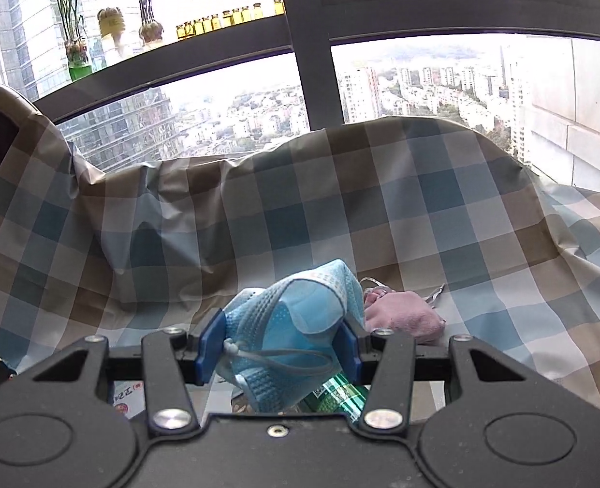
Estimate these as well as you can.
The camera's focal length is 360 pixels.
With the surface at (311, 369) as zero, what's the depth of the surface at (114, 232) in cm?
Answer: ~45.4 cm
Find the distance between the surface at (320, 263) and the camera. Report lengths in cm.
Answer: ~55.6 cm
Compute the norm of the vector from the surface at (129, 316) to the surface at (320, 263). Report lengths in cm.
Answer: ~34.0 cm
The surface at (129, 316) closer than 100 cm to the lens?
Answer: yes
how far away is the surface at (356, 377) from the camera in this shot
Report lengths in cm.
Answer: ~9.6 cm
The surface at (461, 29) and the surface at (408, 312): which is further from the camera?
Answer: the surface at (461, 29)
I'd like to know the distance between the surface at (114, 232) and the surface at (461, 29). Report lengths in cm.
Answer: ~83.4 cm
